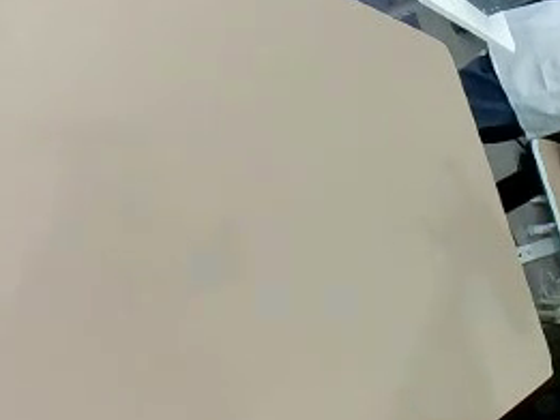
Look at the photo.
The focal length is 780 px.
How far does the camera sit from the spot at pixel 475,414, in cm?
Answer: 89.8
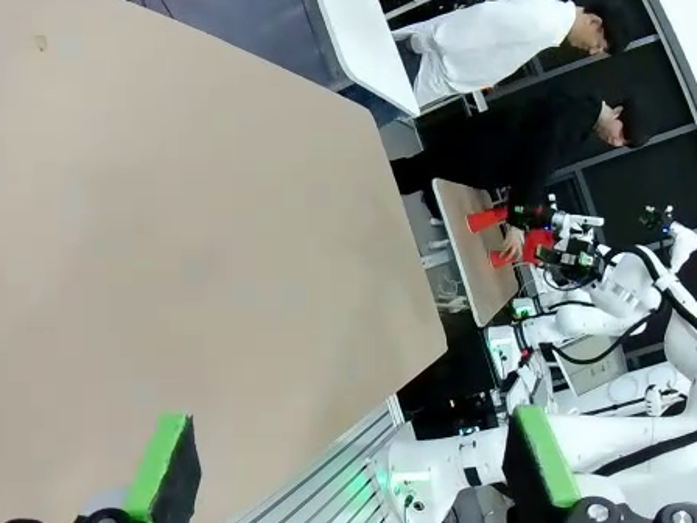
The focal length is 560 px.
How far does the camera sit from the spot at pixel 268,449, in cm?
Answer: 59.4
